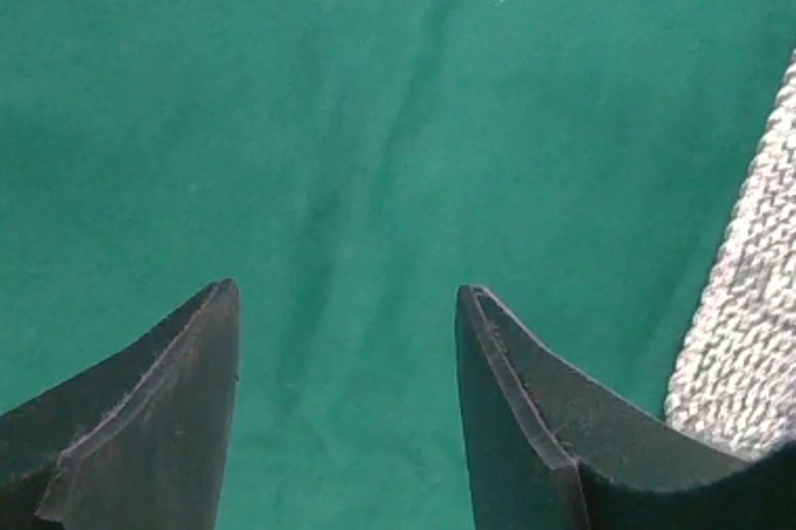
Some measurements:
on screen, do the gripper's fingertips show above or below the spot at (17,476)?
The gripper's fingertips appear above the spot at (17,476) in the photo.
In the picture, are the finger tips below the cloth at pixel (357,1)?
Yes.
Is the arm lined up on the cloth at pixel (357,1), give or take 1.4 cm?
no
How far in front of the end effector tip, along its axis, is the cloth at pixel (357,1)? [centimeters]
The forward offset of the cloth at pixel (357,1) from the gripper's fingertips along the gripper's axis is 13 cm.
